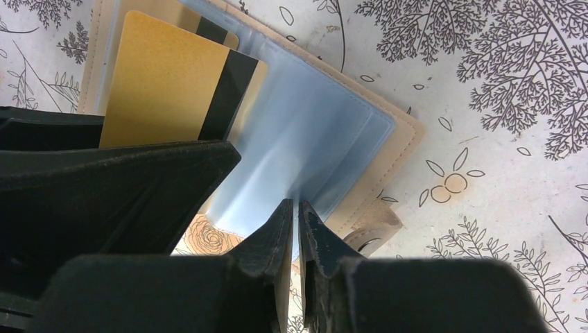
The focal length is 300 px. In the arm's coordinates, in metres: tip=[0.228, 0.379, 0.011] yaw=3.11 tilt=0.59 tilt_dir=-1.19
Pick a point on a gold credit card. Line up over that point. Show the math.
Gold credit card: at (186, 82)
Spot straight below the gripper: (299, 200)
Gap right in the picture ≈ -0.036 m
Gap up in the picture ≈ 0.061 m
Picture right, in the arm's axes = (cos(yaw), sin(yaw)) = (cos(3.11), sin(3.11)) = (-1.000, 0.032)
Picture up, in the arm's axes = (-sin(yaw), cos(yaw)) = (-0.032, -1.000)
Move = gap right × picture right + gap up × picture up = -0.036 × (-1.000, 0.032) + 0.061 × (-0.032, -1.000) = (0.034, -0.062) m
New position = tip + move = (0.228, 0.379) + (0.034, -0.062) = (0.262, 0.317) m
Length of the move = √(0.034² + (-0.062)²) = 0.071 m
Lined up already (within 0.02 m)? 0.071 ≥ 0.02, so no
